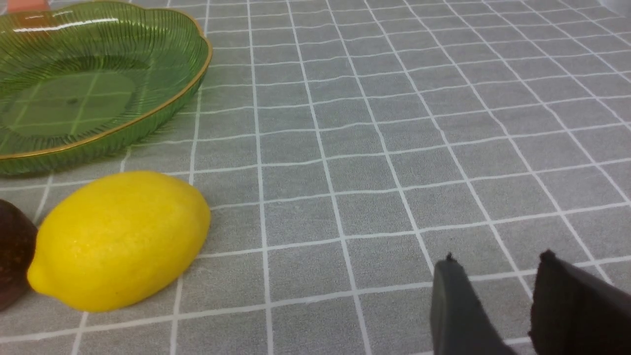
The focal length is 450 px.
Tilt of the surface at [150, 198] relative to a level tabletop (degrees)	22
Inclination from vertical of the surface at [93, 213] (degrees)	82
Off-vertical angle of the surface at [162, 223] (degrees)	44
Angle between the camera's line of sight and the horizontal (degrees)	42
